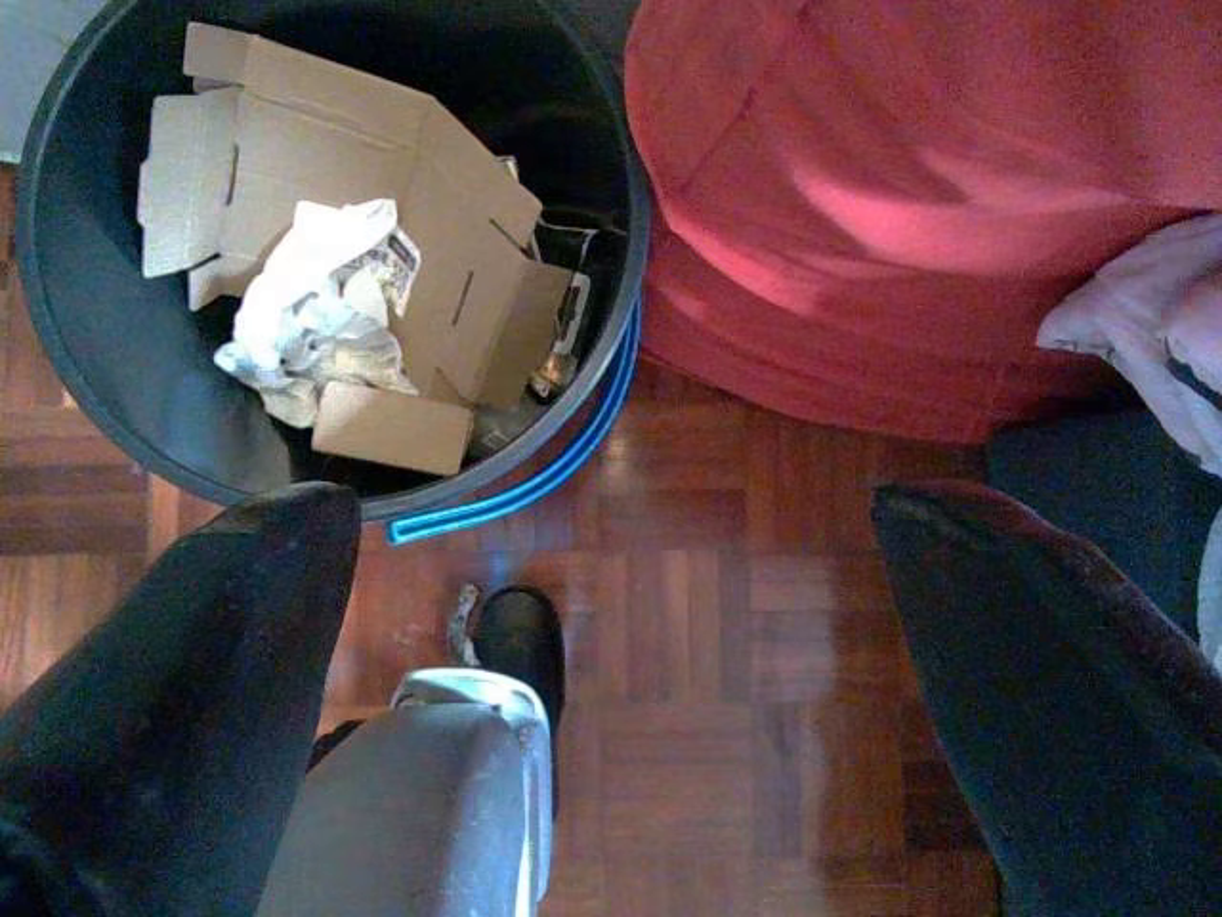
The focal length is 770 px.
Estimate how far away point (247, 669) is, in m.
0.069
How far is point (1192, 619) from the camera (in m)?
0.404
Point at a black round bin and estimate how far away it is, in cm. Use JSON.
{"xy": [73, 253], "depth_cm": 37.9}
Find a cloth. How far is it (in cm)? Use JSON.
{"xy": [888, 180], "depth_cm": 25.8}
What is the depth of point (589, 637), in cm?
63.8
